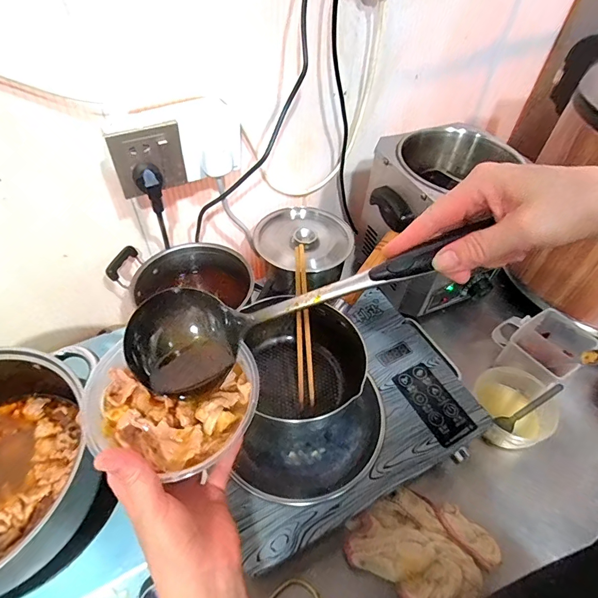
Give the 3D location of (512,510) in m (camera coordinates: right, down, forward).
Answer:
(0.281, 0.279, 0.514)

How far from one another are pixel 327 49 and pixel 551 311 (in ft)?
1.815

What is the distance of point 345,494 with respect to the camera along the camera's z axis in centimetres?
45.6

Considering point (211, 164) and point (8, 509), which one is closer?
point (8, 509)

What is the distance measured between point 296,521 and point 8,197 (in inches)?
20.84

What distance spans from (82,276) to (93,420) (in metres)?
0.372

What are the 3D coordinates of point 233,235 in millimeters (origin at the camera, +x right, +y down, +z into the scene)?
(-123, -119, 730)

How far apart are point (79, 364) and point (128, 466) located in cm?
22.8

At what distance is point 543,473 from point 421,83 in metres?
0.694

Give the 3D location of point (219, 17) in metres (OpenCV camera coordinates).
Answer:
(-0.104, -0.365, 0.506)

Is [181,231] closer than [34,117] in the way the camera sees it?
No

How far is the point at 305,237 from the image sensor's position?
0.697 m

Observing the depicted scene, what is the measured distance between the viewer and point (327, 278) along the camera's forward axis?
69.7 cm

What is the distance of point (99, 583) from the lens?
0.392 meters

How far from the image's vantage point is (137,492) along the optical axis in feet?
0.877

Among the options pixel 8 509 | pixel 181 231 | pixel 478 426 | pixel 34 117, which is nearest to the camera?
pixel 8 509

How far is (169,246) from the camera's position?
644 mm

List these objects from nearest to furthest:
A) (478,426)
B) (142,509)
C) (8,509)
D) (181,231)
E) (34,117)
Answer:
(142,509), (8,509), (34,117), (478,426), (181,231)

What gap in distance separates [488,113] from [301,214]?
0.600m

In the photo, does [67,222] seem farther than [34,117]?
Yes

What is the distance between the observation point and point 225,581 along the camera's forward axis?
0.266 meters

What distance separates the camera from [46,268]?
1.915 ft

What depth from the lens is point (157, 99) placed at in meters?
0.511
